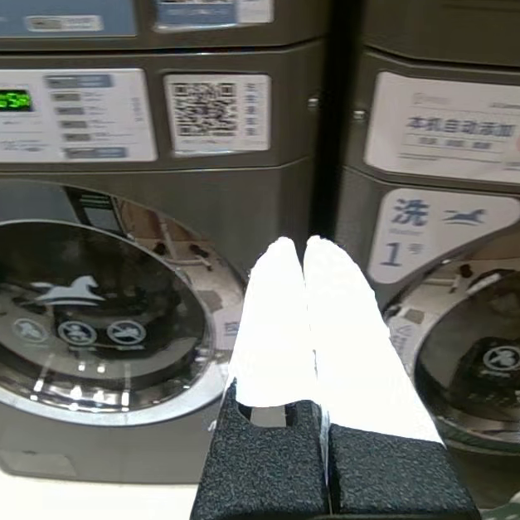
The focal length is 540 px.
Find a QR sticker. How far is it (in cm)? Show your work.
Pixel: (219, 102)
Endpoints: (170, 113), (267, 113)
Span in pixels = 267 - 170 = 97 px
Real span: about 10.0 cm
Depth = focal length * real span / span in pixels = 540 * 10.0 / 97 = 55.7 cm
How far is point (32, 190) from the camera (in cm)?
63.2
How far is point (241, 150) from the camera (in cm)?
59.4
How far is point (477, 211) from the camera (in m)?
0.607
